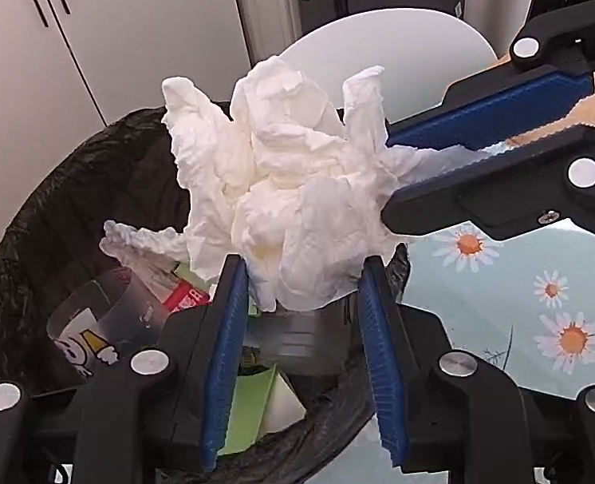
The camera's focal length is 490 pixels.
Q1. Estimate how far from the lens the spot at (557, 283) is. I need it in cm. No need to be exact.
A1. The depth is 41 cm.

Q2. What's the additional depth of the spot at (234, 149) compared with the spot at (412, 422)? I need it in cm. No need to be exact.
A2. By about 5 cm.

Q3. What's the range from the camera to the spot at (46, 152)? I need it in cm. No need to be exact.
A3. Its depth is about 124 cm.

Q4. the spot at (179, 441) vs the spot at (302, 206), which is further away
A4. The spot at (302, 206) is further away.

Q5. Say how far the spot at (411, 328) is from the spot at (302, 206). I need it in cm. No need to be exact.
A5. 4 cm

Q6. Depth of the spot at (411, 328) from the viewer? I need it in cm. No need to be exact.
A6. The spot at (411, 328) sits about 10 cm away.

